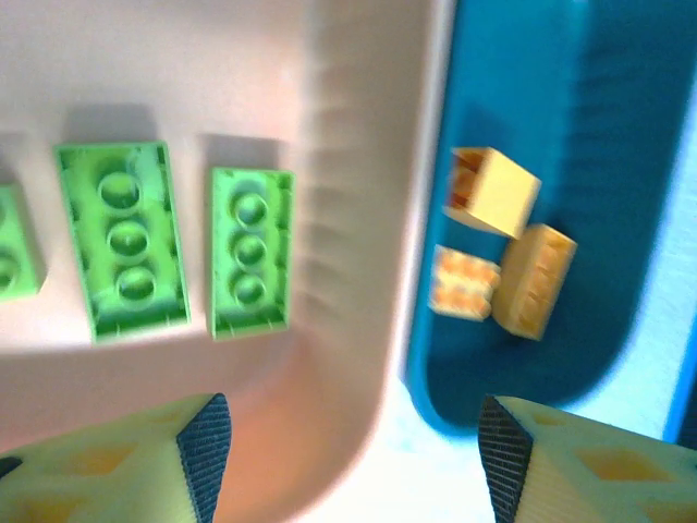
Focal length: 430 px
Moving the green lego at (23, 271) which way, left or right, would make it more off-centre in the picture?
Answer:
Left.
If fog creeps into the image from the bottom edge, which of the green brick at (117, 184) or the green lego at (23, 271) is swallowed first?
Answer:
The green lego.
